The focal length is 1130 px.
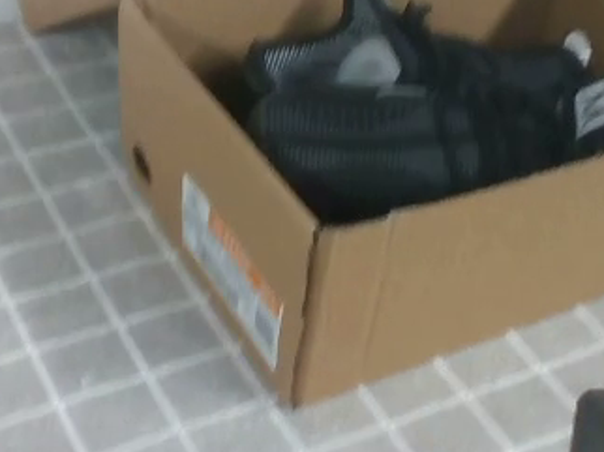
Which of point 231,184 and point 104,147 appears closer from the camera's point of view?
point 231,184

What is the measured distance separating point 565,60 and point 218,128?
0.943ft

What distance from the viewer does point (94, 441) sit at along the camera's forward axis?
1.784 ft

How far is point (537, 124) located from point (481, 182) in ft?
0.15

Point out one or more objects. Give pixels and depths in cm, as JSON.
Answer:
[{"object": "sneakers", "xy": [443, 109], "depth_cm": 58.6}, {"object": "box", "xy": [539, 261], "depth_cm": 58.7}]

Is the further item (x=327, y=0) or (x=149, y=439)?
(x=327, y=0)

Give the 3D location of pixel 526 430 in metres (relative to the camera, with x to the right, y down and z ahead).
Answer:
(0.111, 0.102, 0.574)

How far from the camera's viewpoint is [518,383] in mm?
597

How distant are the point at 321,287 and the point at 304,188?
0.247ft

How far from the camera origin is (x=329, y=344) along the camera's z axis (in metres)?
0.54

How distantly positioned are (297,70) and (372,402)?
0.20m

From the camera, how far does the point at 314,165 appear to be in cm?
56.5

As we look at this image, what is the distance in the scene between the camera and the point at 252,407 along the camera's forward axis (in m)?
0.57

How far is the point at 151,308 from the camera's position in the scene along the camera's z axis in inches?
24.14

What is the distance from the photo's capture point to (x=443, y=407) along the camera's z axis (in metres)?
0.58

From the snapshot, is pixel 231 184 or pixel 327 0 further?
pixel 327 0

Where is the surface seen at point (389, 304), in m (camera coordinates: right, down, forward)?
(0.042, 0.038, 0.544)

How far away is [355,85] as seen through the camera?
23.75 inches
